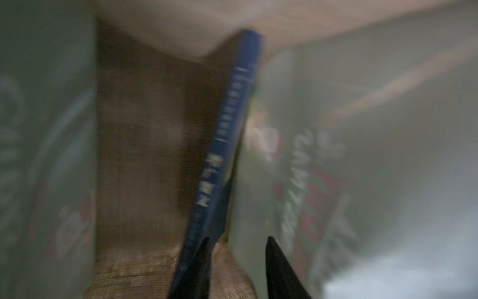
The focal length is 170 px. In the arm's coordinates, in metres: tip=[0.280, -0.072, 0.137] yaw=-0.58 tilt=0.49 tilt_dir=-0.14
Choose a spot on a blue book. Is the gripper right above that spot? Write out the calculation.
Blue book: at (223, 157)
Where the gripper would land: (194, 169)
Gap right in the image ≈ -0.007 m (as if seen from straight overhead; perspective puts the point's pixel right of the landing spot)
Gap up in the image ≈ 0.048 m
Image right, in the arm's axes = (cos(yaw), sin(yaw)) = (cos(-0.58), sin(-0.58)) = (0.836, -0.548)
Image up, in the arm's axes = (-sin(yaw), cos(yaw)) = (0.548, 0.836)
Move = gap right × image right + gap up × image up = -0.007 × (0.836, -0.548) + 0.048 × (0.548, 0.836) = (0.020, 0.044) m
Goal = tip + move = (0.280, -0.072) + (0.020, 0.044) = (0.300, -0.028) m
Length of the move = √(0.020² + 0.044²) = 0.048 m
Lined up (within 0.02 m)? 0.048 ≥ 0.02, so no
